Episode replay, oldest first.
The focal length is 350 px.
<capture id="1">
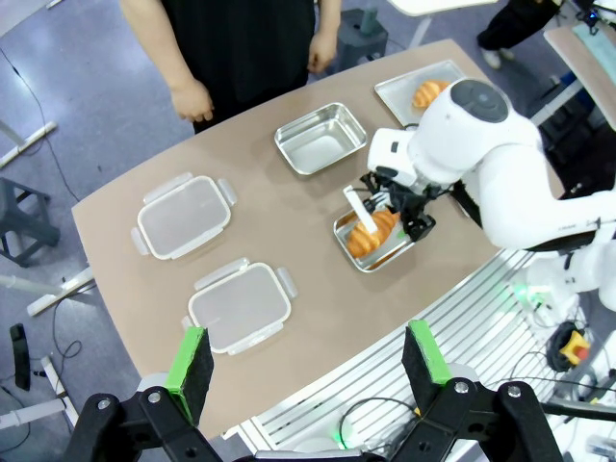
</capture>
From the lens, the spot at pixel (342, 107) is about 750 mm away.
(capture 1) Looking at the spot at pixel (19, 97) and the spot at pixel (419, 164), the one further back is the spot at pixel (19, 97).
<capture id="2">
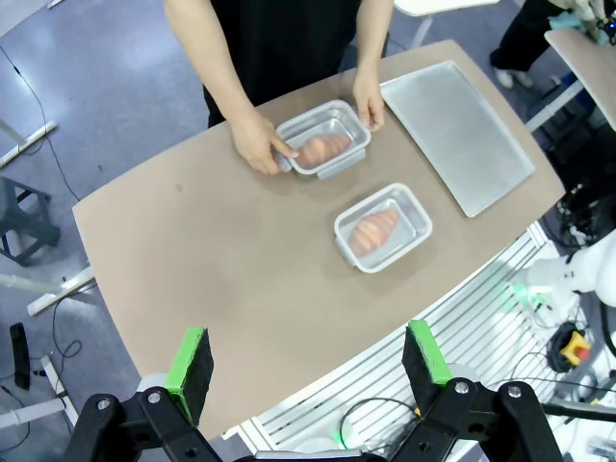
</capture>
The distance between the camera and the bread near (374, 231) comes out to 694 mm.
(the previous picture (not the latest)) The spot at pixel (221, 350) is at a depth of 645 mm.
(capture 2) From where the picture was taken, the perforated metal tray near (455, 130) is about 835 mm away.
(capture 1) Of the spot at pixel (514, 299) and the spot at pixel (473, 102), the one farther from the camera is the spot at pixel (514, 299).
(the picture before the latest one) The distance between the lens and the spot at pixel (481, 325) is 856 mm.
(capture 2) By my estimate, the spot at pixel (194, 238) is 697 mm from the camera.
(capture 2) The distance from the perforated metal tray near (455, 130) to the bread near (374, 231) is 396 mm.
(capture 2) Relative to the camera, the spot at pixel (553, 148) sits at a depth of 1868 mm.
